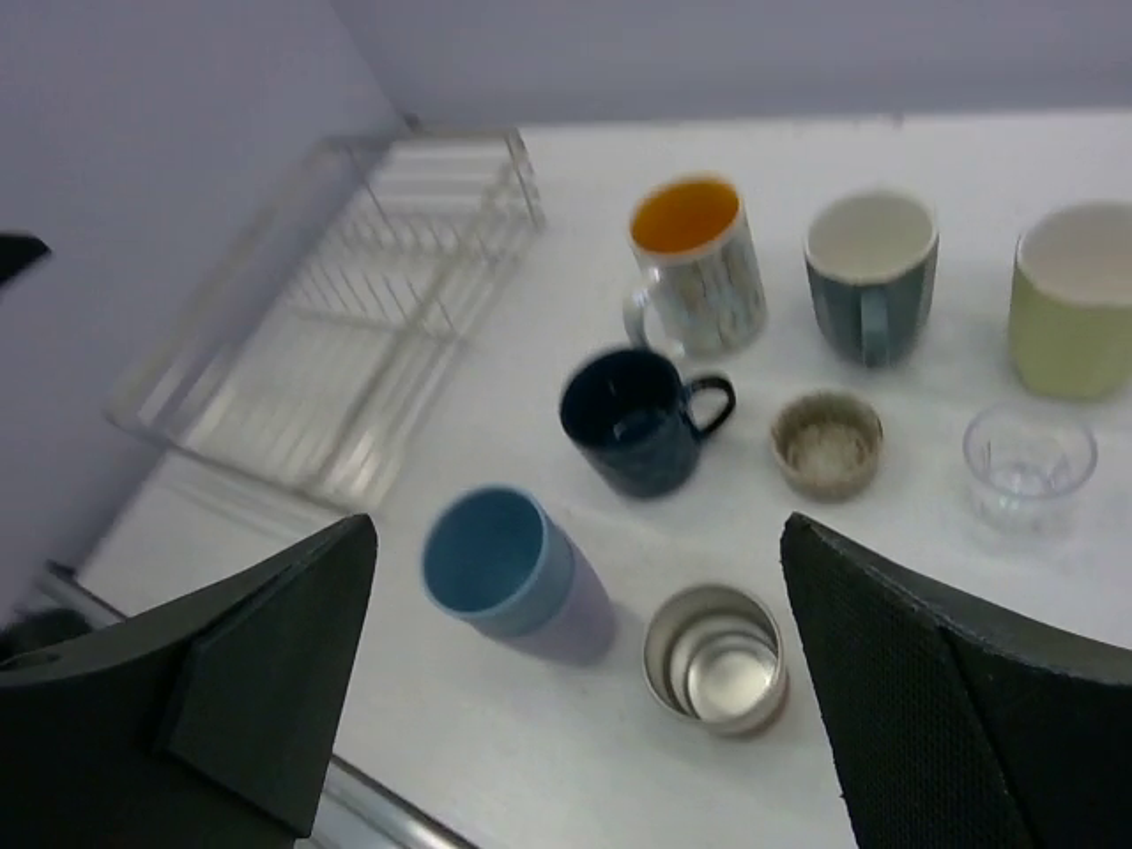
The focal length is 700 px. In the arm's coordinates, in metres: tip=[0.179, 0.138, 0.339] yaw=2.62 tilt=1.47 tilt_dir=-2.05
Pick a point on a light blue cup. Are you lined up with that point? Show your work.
Light blue cup: at (497, 556)
Going straight down, the gripper lands at: (777, 758)
Error right in the picture ≈ -0.141 m
Error up in the picture ≈ 0.107 m
Picture right, in the arm's axes = (cos(yaw), sin(yaw)) = (cos(2.62), sin(2.62)) = (-0.867, 0.498)
Picture up, in the arm's axes = (-sin(yaw), cos(yaw)) = (-0.498, -0.867)
Move = error right × picture right + error up × picture up = -0.141 × (-0.867, 0.498) + 0.107 × (-0.498, -0.867) = (0.069, -0.163) m
Target = tip + move = (0.179, 0.138) + (0.069, -0.163) = (0.248, -0.025) m
Distance to move = √(0.069² + (-0.163)²) = 0.177 m
Lined up (within 0.02 m)? 0.177 ≥ 0.02, so no
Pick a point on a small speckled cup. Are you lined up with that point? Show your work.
Small speckled cup: at (826, 434)
Going straight down, the gripper lands at: (777, 758)
Error right in the picture ≈ 0.065 m
Error up in the picture ≈ 0.207 m
Picture right, in the arm's axes = (cos(yaw), sin(yaw)) = (cos(2.62), sin(2.62)) = (-0.867, 0.498)
Picture up, in the arm's axes = (-sin(yaw), cos(yaw)) = (-0.498, -0.867)
Move = error right × picture right + error up × picture up = 0.065 × (-0.867, 0.498) + 0.207 × (-0.498, -0.867) = (-0.159, -0.147) m
Target = tip + move = (0.179, 0.138) + (-0.159, -0.147) = (0.020, -0.009) m
Distance to move = √((-0.159)² + (-0.147)²) = 0.217 m
Lined up (within 0.02 m)? 0.217 ≥ 0.02, so no
